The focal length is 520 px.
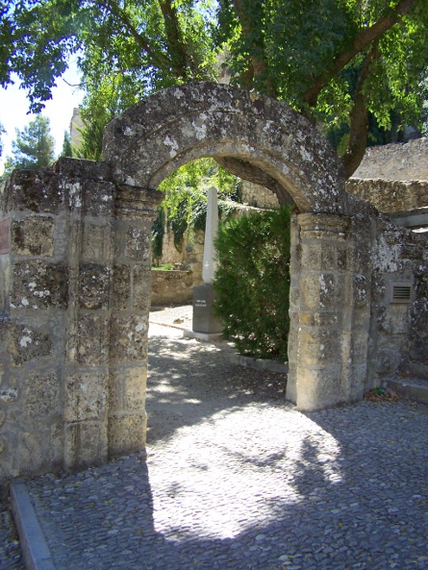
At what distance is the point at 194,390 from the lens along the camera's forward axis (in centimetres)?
635

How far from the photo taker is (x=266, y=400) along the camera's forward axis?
569 centimetres

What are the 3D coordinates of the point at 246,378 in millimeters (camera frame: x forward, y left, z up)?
(6995, -441, -1258)

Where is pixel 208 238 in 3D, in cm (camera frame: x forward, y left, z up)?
(1171, 13, 105)

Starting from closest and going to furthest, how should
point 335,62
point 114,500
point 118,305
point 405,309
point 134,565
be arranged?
point 134,565, point 114,500, point 118,305, point 405,309, point 335,62

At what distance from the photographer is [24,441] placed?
3.43 metres

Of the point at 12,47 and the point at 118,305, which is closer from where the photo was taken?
the point at 118,305

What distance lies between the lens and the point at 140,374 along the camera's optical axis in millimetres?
3885

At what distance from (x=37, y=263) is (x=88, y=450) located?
1.34 m

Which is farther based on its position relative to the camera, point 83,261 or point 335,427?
point 335,427

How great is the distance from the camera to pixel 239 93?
4.35 meters

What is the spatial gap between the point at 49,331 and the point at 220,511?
161 centimetres

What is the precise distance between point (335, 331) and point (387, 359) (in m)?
0.90

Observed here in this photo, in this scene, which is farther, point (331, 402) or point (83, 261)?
point (331, 402)

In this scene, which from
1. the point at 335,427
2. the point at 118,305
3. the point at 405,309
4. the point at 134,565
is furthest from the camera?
the point at 405,309

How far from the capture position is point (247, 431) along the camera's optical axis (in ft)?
14.8

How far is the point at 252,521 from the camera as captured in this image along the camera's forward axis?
2947mm

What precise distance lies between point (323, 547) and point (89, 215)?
2.52 meters

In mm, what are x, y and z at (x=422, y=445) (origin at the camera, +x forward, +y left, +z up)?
(4047, -1625, -1250)

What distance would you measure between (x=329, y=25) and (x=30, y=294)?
4725 mm

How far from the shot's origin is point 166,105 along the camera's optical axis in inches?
158

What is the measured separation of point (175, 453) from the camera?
396cm

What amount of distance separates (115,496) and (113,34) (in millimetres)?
7903
